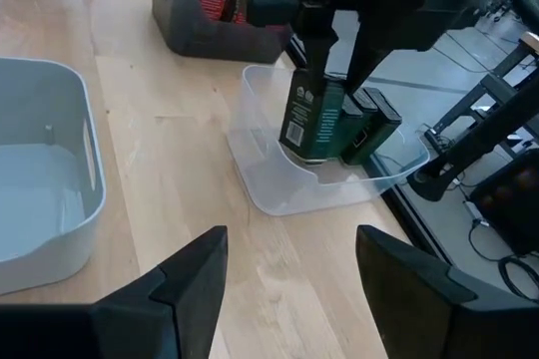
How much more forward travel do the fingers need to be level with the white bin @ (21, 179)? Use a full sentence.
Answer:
Along where the gripper points, the separation between its tips and the white bin @ (21, 179) is 13.6 cm.
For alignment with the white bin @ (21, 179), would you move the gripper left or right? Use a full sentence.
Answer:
To reach the white bin @ (21, 179), the hand has to go left.
